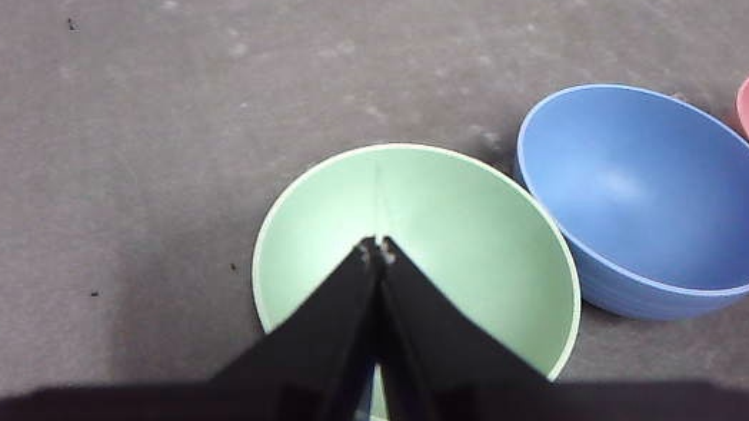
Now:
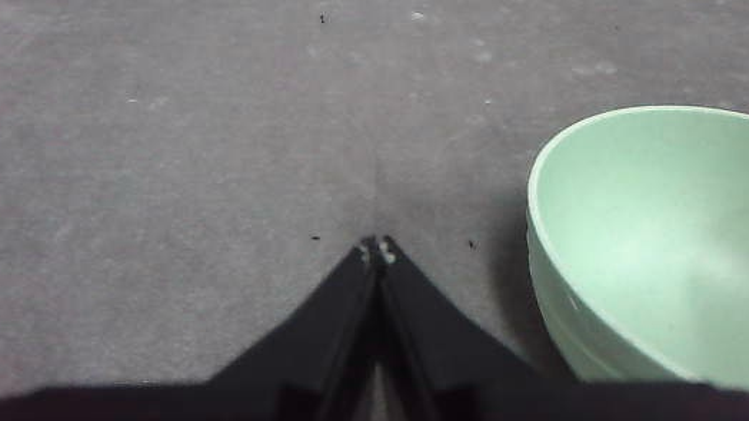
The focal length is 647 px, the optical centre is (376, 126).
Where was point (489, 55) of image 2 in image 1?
[243, 47]
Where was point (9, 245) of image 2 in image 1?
out of view
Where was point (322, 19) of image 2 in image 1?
[70, 24]
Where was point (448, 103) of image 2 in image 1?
[206, 115]
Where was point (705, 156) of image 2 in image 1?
[397, 178]
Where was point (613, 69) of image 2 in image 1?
[352, 47]
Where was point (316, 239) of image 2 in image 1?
[95, 296]
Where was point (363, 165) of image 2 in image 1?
[132, 203]
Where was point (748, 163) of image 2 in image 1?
[426, 179]
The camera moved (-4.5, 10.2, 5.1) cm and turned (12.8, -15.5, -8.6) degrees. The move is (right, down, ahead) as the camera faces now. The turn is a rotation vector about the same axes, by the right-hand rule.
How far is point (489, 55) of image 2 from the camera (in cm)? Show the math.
In image 1: (243, 47)
Lens distortion: small
Corrected for the turn = (243, 47) rotated by (-12.8, 15.5, 8.6) degrees = (422, 187)
Shift in y = 187 - 55 = 132 px
Pixels from centre = 187 - 126 = 61 px
Depth = (focal length × move down - pixels from centre × move ahead) / shift = (647 × 10.2 - 61 × 5.1) / 132 = (6599.4 - 311.1) / 132 = 6288.3 / 132 = 47.6 cm
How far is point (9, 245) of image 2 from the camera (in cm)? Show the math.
In image 1: out of view, so can't triangulate
Depth by eye ≈ 29.5 cm
